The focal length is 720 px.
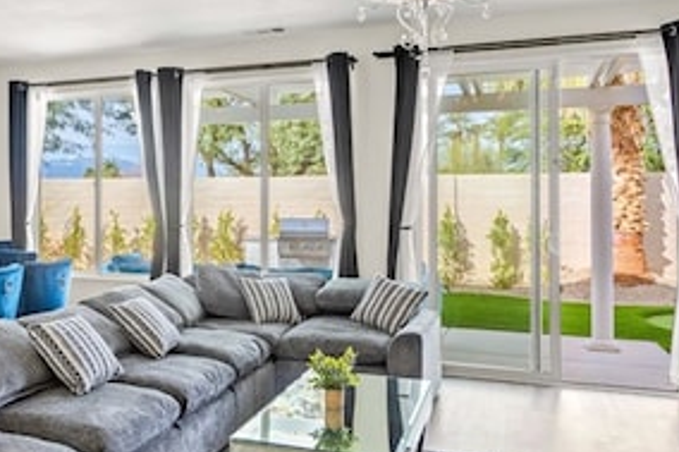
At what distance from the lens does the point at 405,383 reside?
3882 millimetres

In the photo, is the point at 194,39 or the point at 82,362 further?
the point at 194,39

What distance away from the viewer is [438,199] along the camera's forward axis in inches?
249

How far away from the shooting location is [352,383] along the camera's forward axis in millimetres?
3278

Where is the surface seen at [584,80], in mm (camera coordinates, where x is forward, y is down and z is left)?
(6337, -1179, -1881)

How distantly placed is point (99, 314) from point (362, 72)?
10.7 feet

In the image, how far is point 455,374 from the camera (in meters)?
6.17

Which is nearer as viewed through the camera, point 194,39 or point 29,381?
point 29,381

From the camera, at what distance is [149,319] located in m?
4.12

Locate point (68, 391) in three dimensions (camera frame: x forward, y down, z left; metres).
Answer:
(3.18, 0.78, 1.27)

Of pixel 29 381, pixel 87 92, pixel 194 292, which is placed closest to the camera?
pixel 29 381

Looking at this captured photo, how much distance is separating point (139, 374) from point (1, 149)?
4.63 m

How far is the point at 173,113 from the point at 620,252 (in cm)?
459

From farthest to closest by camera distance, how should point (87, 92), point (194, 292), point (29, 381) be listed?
1. point (87, 92)
2. point (194, 292)
3. point (29, 381)

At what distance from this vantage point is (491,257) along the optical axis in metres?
6.25

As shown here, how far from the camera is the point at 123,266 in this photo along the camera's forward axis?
705 centimetres

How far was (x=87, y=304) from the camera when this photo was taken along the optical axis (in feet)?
13.7

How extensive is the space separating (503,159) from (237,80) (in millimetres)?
2357

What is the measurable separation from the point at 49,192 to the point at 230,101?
2.27m

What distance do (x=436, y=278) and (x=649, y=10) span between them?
2.50m

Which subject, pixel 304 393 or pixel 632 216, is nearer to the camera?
pixel 304 393

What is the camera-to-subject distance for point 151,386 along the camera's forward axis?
3433mm

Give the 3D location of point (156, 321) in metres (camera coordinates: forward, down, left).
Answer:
(4.16, 0.57, 1.10)
